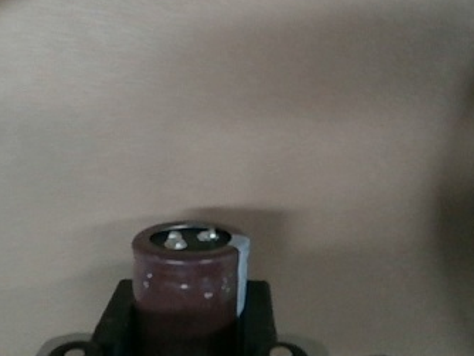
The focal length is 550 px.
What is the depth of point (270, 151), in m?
0.17
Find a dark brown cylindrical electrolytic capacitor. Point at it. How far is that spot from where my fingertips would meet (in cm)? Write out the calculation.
Where the fingertips would meet: pixel (191, 331), depth: about 16.4 cm
Dark brown cylindrical electrolytic capacitor: pixel (188, 263), depth: about 12.9 cm
Forward = object depth - fingertip depth = 12.9 - 16.4 = -3.5 cm
Right of the fingertips: about 0.1 cm
Down from the fingertips: about -2.9 cm
Total distance = sqrt(forward^2 + right^2 + down^2) = sqrt((-3.5)^2 + 0.1^2 + (-2.9)^2) = 4.5 cm
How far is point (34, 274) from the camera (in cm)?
17.8
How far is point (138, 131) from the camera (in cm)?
16.8
